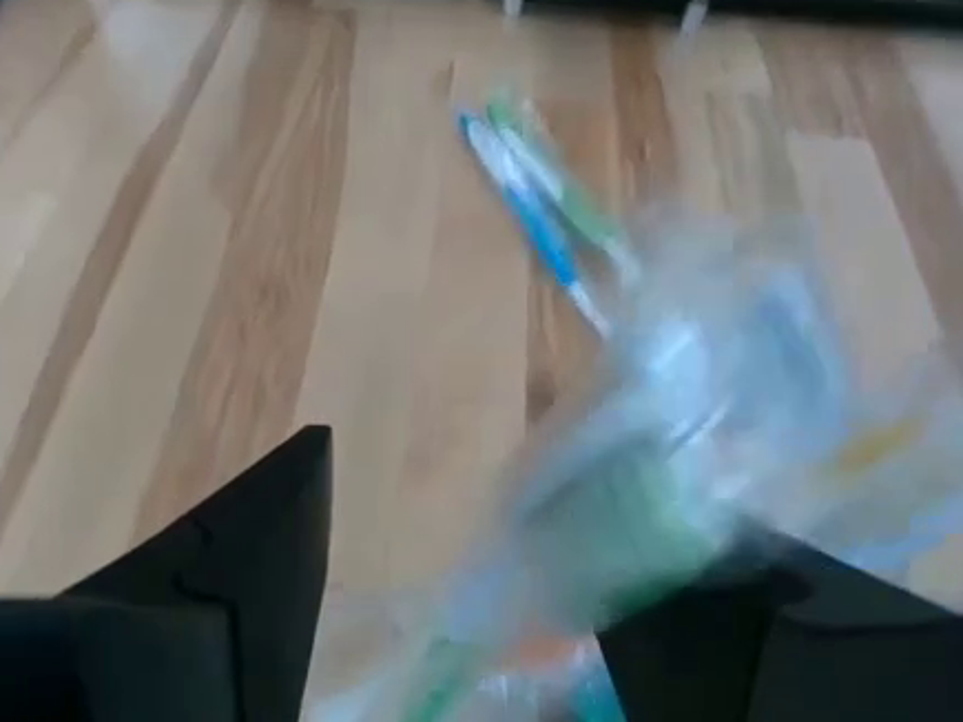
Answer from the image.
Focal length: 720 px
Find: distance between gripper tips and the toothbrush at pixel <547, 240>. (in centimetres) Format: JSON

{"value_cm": 23.4}

